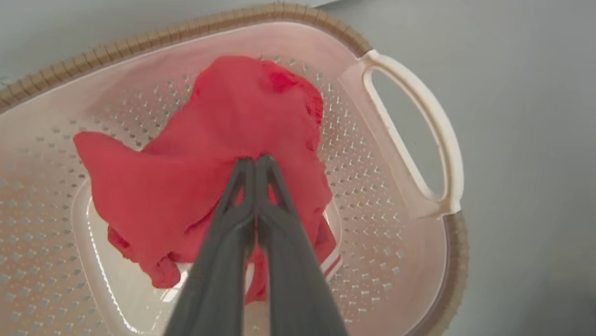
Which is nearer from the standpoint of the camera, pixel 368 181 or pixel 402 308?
pixel 402 308

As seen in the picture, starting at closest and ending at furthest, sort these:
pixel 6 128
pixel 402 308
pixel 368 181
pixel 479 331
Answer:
pixel 6 128 → pixel 402 308 → pixel 368 181 → pixel 479 331

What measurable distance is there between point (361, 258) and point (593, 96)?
42.0cm

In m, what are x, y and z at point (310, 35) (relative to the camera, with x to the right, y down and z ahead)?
(0.009, -0.100, 0.233)

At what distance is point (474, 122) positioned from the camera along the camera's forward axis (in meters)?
0.411

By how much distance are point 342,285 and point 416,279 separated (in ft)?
0.248

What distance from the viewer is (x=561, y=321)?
0.407m

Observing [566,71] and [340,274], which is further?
[566,71]

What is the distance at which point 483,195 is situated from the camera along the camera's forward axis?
402 mm

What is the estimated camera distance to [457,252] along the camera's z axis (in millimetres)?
221

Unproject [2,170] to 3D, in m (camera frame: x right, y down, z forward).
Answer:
(-0.195, 0.003, 0.183)

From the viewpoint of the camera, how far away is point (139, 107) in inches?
8.92

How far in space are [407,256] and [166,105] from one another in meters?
0.224

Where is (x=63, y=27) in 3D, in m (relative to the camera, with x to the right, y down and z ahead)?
(-0.183, -0.109, 0.216)

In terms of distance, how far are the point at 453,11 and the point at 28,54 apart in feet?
1.614

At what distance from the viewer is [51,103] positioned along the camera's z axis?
0.184m

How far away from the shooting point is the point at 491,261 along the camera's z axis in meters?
0.396

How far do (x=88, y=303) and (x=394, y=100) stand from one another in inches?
14.69

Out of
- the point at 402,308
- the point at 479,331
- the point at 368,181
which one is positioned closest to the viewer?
the point at 402,308

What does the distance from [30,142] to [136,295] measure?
182 millimetres

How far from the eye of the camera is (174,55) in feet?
0.667

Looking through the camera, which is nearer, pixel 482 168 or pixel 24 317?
pixel 24 317

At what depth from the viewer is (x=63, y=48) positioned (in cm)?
23.9
